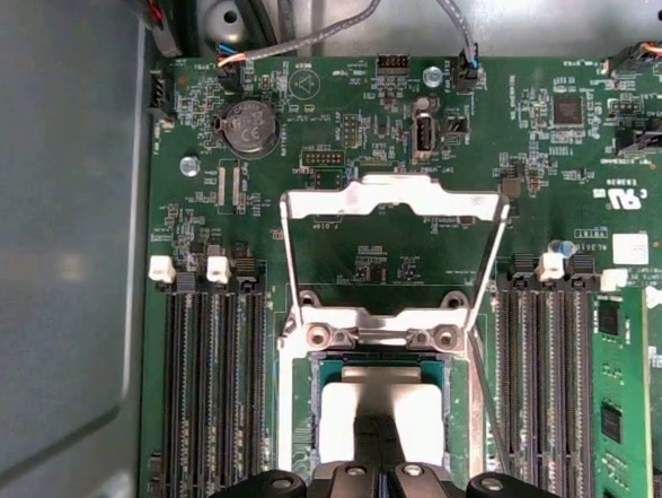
- the spot at (x=659, y=8) distance to camera: 183 mm.
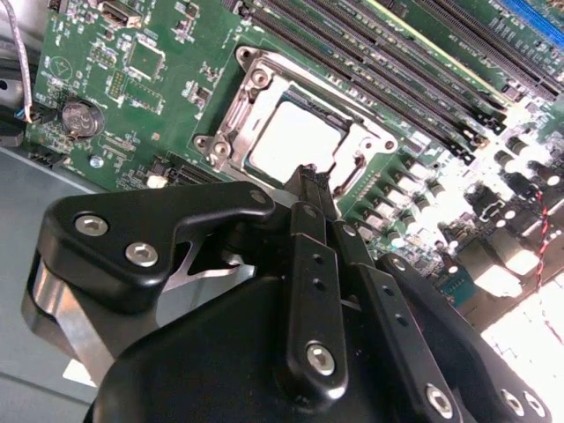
- the spot at (x=93, y=79) distance to camera: 192 mm.
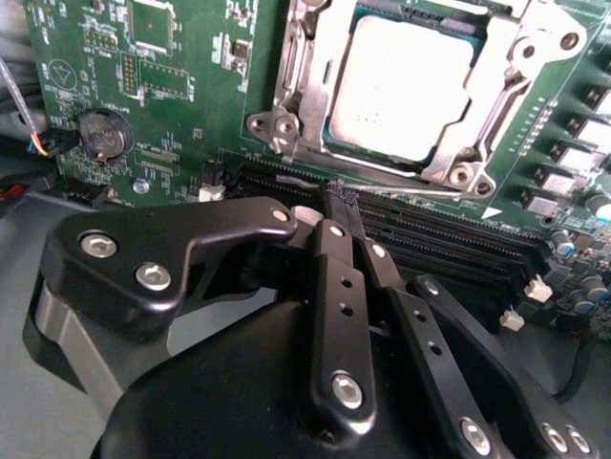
- the spot at (x=91, y=159) distance to camera: 178 mm.
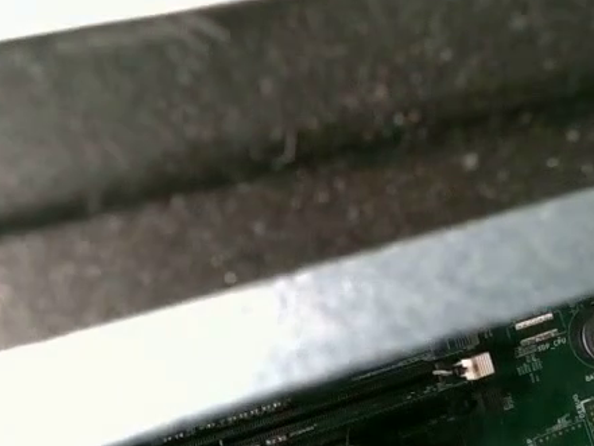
- the spot at (x=396, y=231) distance to camera: 26 mm.
